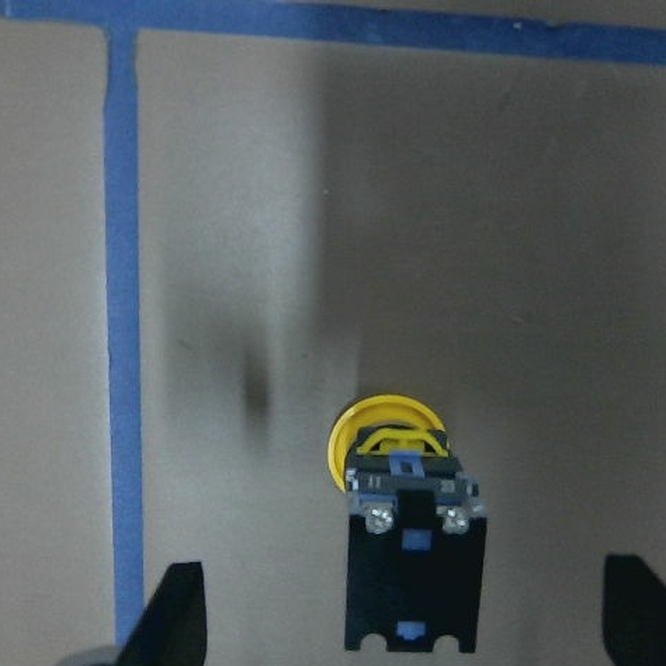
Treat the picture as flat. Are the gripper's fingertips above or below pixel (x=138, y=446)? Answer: below
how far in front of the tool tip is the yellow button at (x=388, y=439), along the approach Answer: 1.0 in
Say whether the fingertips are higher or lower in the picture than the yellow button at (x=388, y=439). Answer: lower
